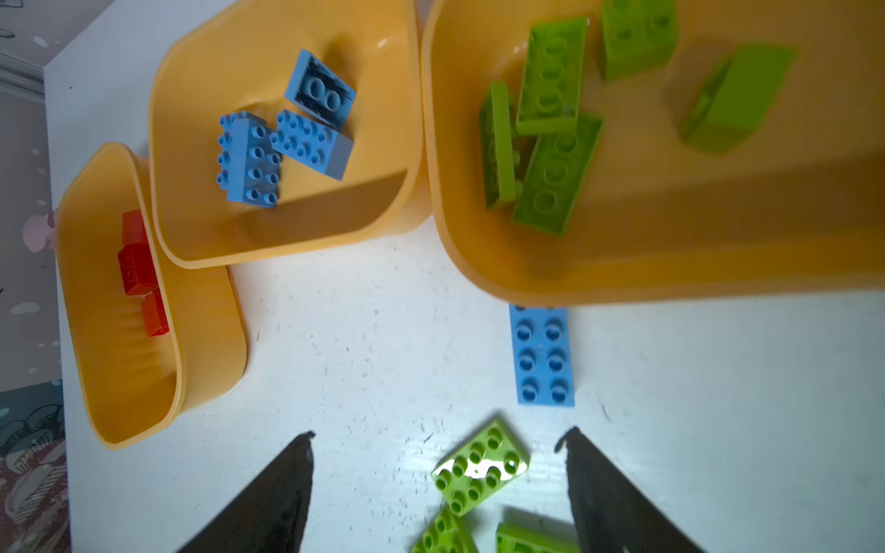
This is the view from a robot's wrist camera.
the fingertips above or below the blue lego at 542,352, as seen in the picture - below
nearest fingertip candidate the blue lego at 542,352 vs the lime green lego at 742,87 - the blue lego
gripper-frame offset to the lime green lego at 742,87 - right by 13.1 cm, then up by 9.3 cm, then forward by 8.9 cm
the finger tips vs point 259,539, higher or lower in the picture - higher
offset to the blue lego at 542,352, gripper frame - right by 6.0 cm, then down by 3.2 cm, then forward by 7.8 cm
